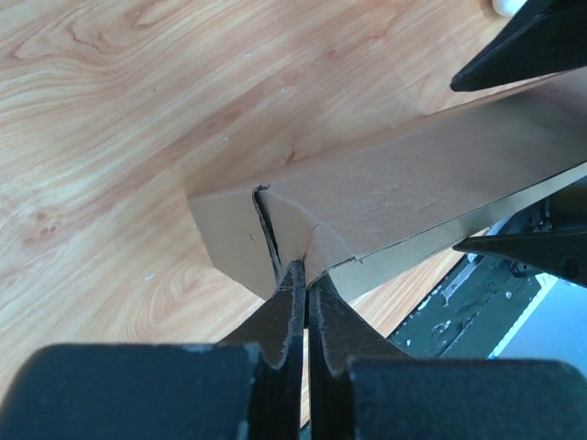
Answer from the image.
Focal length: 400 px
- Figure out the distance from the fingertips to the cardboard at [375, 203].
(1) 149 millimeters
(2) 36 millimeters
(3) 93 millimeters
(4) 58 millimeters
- (2)
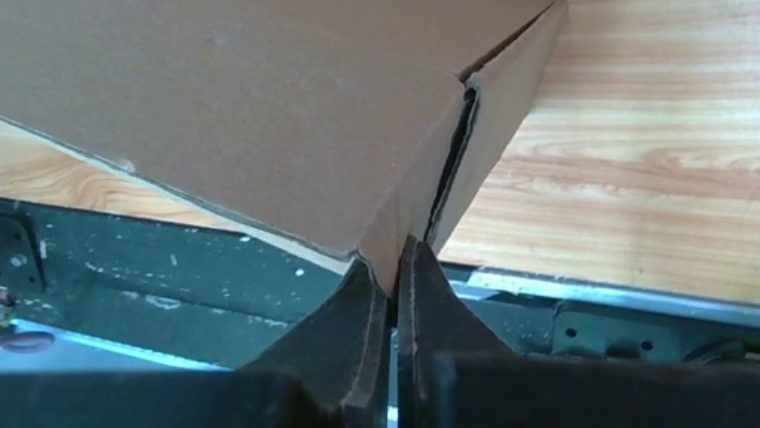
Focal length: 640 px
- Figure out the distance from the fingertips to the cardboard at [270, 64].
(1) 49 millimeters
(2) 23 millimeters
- (1)
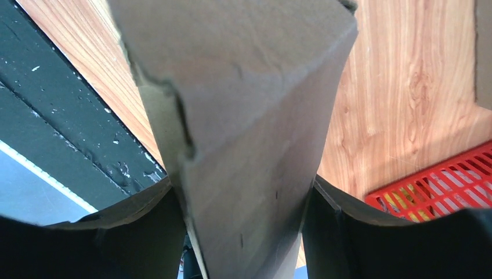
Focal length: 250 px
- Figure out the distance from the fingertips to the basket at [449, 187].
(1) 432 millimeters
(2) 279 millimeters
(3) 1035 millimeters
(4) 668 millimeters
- (1)
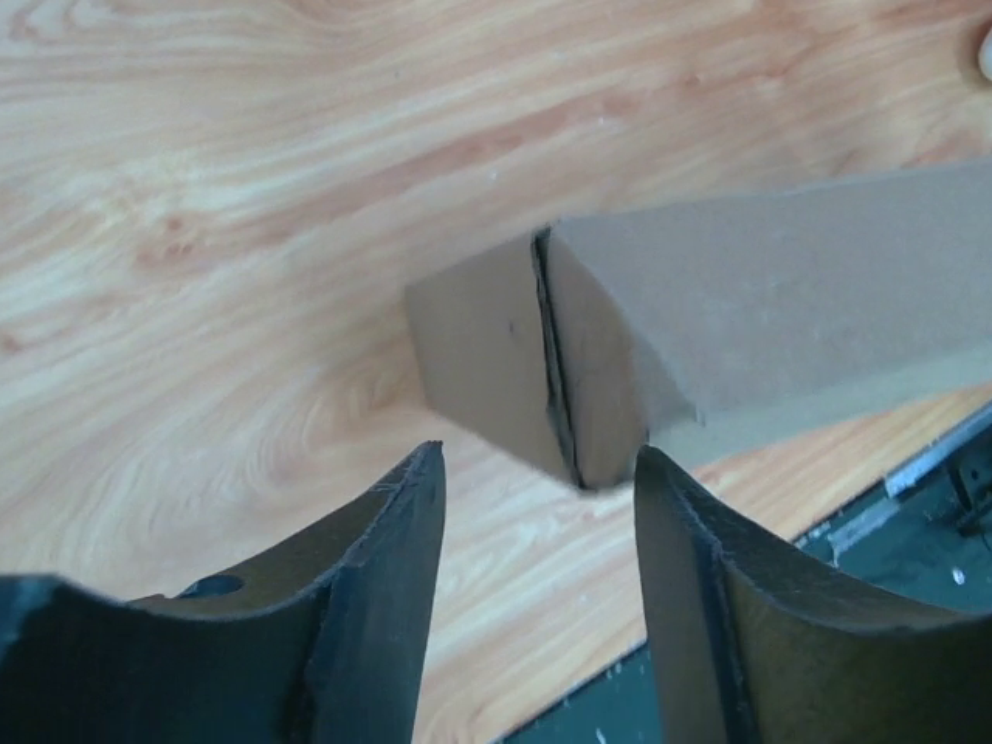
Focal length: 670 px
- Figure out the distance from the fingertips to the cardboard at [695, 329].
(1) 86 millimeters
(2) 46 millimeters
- (2)
